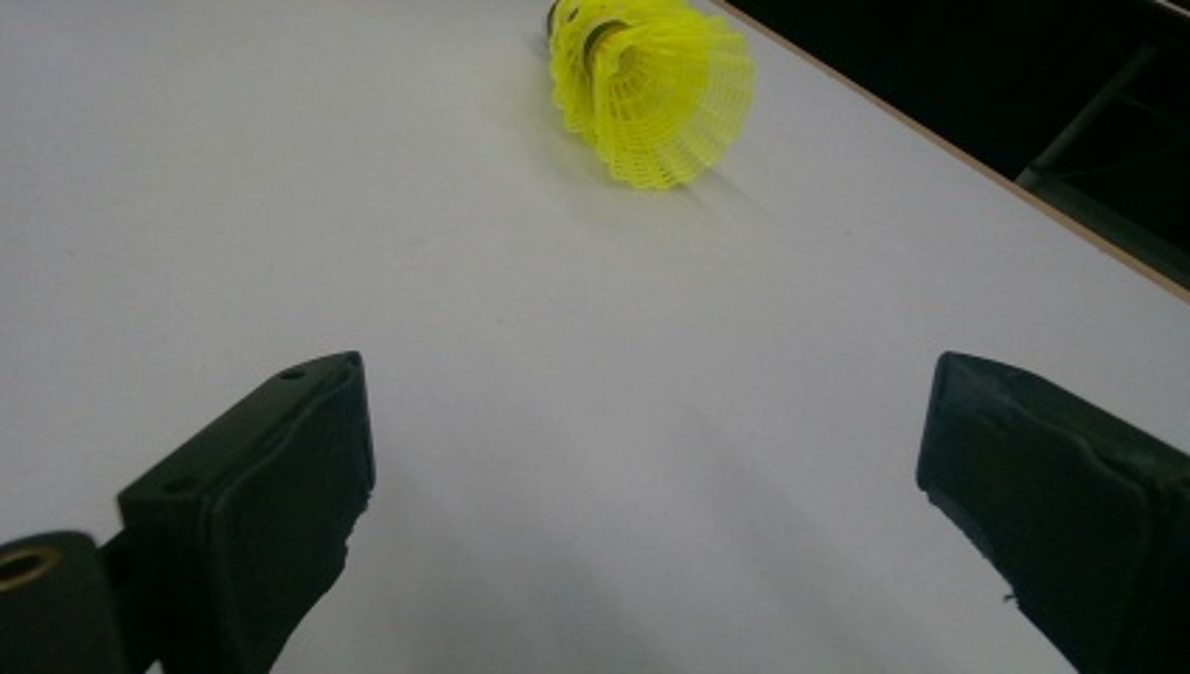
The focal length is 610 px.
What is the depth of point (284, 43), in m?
0.238
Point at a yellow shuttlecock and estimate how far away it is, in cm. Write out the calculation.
Location: (649, 63)
Endpoints: (554, 94), (750, 94)
Size in pixels = 750 - 554 = 196 px
True size ~ 7.7 cm
Distance = focal length * true size / size in pixels = 610 * 7.7 / 196 = 24.0 cm
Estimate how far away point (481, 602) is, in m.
0.117
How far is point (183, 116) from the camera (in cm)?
18.9
